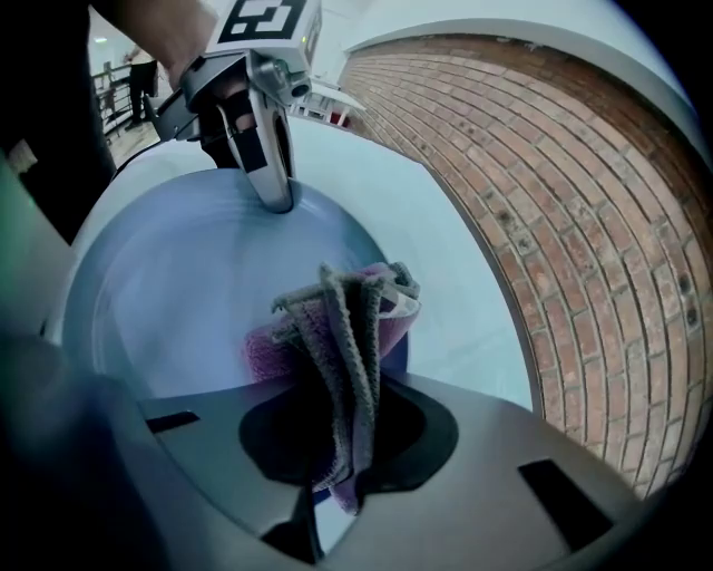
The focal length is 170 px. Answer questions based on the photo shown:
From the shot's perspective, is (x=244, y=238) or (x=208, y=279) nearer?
(x=208, y=279)

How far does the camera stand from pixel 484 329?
0.219 meters

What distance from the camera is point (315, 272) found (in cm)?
13.8

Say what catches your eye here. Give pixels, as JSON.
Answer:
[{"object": "bunched cloth", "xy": [340, 322]}]

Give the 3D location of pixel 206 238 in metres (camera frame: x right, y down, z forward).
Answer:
(-0.125, -0.038, 0.112)

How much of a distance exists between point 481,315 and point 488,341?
0.044m

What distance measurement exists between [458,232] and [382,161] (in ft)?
0.812

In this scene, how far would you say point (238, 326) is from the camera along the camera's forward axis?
0.101 meters

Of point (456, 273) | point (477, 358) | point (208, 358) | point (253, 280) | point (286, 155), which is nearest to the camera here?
point (208, 358)

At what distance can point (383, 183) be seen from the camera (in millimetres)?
292

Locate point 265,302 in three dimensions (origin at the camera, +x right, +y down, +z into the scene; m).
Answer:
(-0.066, 0.015, 0.115)

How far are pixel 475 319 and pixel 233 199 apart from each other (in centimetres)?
33.2

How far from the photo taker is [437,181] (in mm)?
474

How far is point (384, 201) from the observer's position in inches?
10.22

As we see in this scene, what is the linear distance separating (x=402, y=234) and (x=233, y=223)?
0.680ft

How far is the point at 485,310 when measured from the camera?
243 mm

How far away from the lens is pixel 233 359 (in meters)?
0.091
